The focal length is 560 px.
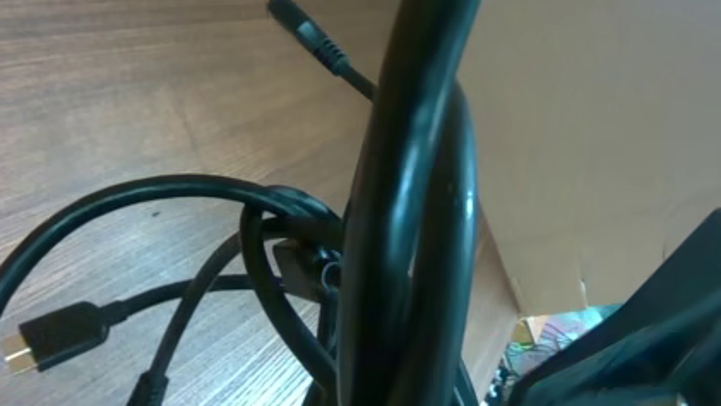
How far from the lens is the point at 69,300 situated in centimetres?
34.0

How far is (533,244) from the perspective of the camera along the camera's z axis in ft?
2.799

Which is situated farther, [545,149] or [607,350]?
[545,149]

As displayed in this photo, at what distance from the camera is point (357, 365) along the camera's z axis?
2.68 inches

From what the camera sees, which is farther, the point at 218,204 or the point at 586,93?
the point at 586,93

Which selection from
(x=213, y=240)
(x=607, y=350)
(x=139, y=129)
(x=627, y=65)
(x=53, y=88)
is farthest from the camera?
(x=627, y=65)

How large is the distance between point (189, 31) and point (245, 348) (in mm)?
263

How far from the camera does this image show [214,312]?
422 millimetres

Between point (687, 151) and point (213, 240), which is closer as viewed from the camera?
point (213, 240)

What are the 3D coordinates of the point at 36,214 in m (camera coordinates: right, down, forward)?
(-0.193, 0.007, 0.336)

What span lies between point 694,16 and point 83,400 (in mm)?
733

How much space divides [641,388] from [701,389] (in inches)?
0.86

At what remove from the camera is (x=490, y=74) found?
0.790 metres

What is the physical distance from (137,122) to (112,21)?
0.251 ft

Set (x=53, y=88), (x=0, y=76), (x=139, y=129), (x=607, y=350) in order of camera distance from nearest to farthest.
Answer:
(x=607, y=350), (x=0, y=76), (x=53, y=88), (x=139, y=129)

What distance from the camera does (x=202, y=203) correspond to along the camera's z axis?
1.434 feet

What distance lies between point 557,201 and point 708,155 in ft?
0.668

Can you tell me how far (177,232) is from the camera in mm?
412

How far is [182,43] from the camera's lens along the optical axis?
45.8cm

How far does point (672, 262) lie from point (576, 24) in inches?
25.80

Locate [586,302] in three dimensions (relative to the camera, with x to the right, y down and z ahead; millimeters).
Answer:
(350, 154, 846)

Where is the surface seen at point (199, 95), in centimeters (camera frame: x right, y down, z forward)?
(-13.1, -8.8, 45.9)

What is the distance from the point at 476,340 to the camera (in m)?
0.754
